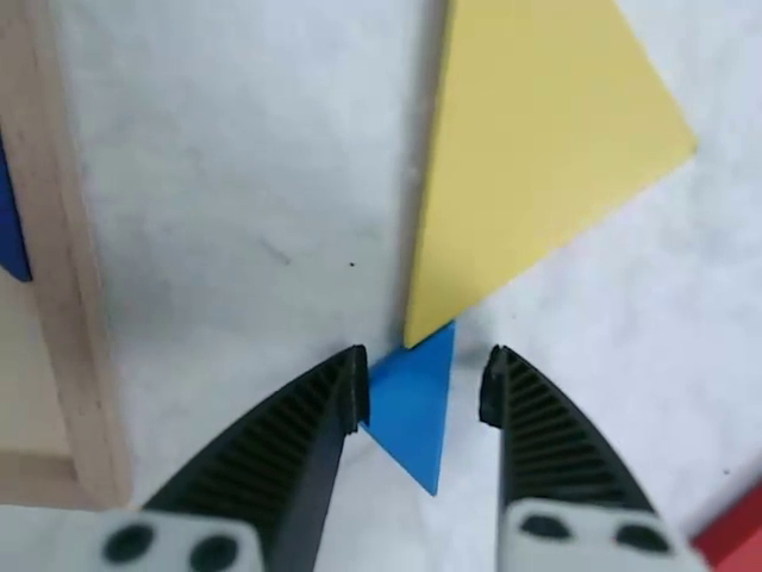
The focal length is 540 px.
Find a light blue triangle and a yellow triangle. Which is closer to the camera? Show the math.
Light blue triangle: at (412, 405), depth: about 11.7 cm
Yellow triangle: at (537, 156), depth: about 9.6 cm
Comparison: 9.6 < 11.7
Closer to the camera: yellow triangle
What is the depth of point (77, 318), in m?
0.114
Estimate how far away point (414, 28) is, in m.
0.095
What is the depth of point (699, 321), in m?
0.114
